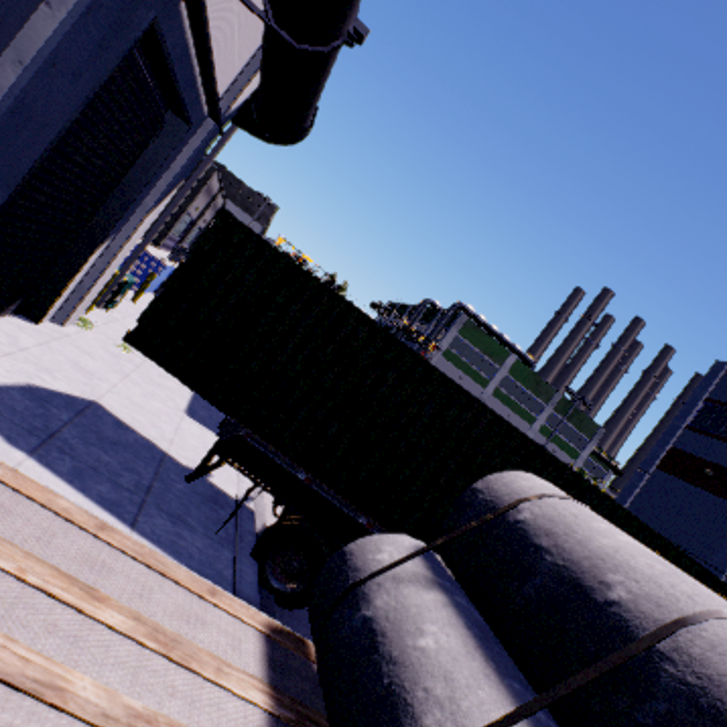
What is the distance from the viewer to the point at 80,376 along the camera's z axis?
10773 millimetres

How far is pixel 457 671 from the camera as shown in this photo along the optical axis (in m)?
2.41

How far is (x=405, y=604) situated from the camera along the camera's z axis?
2960 mm

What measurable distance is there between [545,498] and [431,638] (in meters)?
1.08

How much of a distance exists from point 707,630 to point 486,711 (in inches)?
31.5

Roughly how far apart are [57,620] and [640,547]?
2388 mm

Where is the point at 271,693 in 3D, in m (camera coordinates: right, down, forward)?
(-0.40, 1.50, 2.95)

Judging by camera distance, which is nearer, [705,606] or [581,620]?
[705,606]

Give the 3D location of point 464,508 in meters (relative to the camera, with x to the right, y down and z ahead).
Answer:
(0.60, 0.85, 3.70)

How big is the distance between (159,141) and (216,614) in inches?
408

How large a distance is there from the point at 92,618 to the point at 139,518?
16.1 feet

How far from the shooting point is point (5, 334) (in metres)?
10.3

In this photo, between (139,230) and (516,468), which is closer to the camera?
(516,468)

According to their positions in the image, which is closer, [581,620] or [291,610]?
[581,620]

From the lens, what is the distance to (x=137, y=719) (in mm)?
2256

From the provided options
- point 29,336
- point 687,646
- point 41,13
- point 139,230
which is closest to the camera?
point 687,646

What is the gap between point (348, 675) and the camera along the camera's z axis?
2734 mm

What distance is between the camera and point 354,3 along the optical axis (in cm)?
698

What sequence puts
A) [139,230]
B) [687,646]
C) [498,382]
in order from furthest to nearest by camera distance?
[498,382] > [139,230] > [687,646]

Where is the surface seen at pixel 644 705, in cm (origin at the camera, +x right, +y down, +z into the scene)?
(89, 108, 193)

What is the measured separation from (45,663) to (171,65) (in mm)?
8118

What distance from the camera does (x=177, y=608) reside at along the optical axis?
3141mm

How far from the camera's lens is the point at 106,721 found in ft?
7.09
